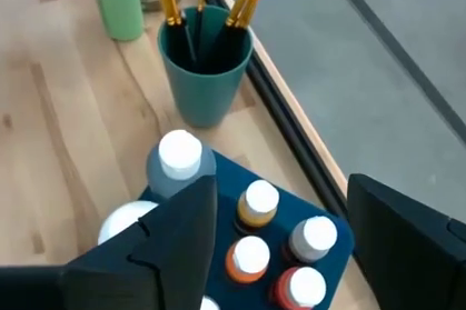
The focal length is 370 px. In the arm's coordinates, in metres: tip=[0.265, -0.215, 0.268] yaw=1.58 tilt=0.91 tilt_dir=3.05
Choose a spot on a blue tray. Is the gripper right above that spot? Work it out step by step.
Blue tray: at (241, 299)
Where the gripper would land: (231, 301)
Offset right in the picture ≈ 0.011 m
Offset up in the picture ≈ 0.003 m
Picture right, in the arm's axes = (cos(yaw), sin(yaw)) = (cos(1.58), sin(1.58)) = (-0.009, 1.000)
Picture up, in the arm's axes = (-sin(yaw), cos(yaw)) = (-1.000, -0.009)
Move = offset right × picture right + offset up × picture up = 0.011 × (-0.009, 1.000) + 0.003 × (-1.000, -0.009) = (-0.003, 0.011) m
Goal = tip + move = (0.265, -0.215) + (-0.003, 0.011) = (0.262, -0.204) m
Length of the move = √((-0.003)² + 0.011²) = 0.011 m
Lined up (within 0.02 m)? 0.011 < 0.02, so yes
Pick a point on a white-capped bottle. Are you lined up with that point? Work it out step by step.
White-capped bottle: at (314, 236)
Where the gripper would land: (231, 301)
Offset right in the picture ≈ 0.057 m
Offset up in the picture ≈ 0.037 m
Picture right, in the arm's axes = (cos(yaw), sin(yaw)) = (cos(1.58), sin(1.58)) = (-0.009, 1.000)
Picture up, in the arm's axes = (-sin(yaw), cos(yaw)) = (-1.000, -0.009)
Move = offset right × picture right + offset up × picture up = 0.057 × (-0.009, 1.000) + 0.037 × (-1.000, -0.009) = (-0.038, 0.057) m
Goal = tip + move = (0.265, -0.215) + (-0.038, 0.057) = (0.227, -0.158) m
Length of the move = √((-0.038)² + 0.057²) = 0.069 m
Lined up (within 0.02 m)? 0.069 ≥ 0.02, so no
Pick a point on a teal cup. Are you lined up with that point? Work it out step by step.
Teal cup: at (202, 91)
Where the gripper would land: (231, 301)
Offset right in the picture ≈ -0.038 m
Offset up in the picture ≈ 0.166 m
Picture right, in the arm's axes = (cos(yaw), sin(yaw)) = (cos(1.58), sin(1.58)) = (-0.009, 1.000)
Picture up, in the arm's axes = (-sin(yaw), cos(yaw)) = (-1.000, -0.009)
Move = offset right × picture right + offset up × picture up = -0.038 × (-0.009, 1.000) + 0.166 × (-1.000, -0.009) = (-0.166, -0.039) m
Goal = tip + move = (0.265, -0.215) + (-0.166, -0.039) = (0.099, -0.254) m
Length of the move = √((-0.166)² + (-0.039)²) = 0.171 m
Lined up (within 0.02 m)? 0.171 ≥ 0.02, so no
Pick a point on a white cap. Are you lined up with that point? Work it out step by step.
White cap: at (180, 146)
Where the gripper would land: (231, 301)
Offset right in the picture ≈ -0.045 m
Offset up in the picture ≈ 0.073 m
Picture right, in the arm's axes = (cos(yaw), sin(yaw)) = (cos(1.58), sin(1.58)) = (-0.009, 1.000)
Picture up, in the arm's axes = (-sin(yaw), cos(yaw)) = (-1.000, -0.009)
Move = offset right × picture right + offset up × picture up = -0.045 × (-0.009, 1.000) + 0.073 × (-1.000, -0.009) = (-0.073, -0.046) m
Goal = tip + move = (0.265, -0.215) + (-0.073, -0.046) = (0.192, -0.261) m
Length of the move = √((-0.073)² + (-0.046)²) = 0.086 m
Lined up (within 0.02 m)? 0.086 ≥ 0.02, so no
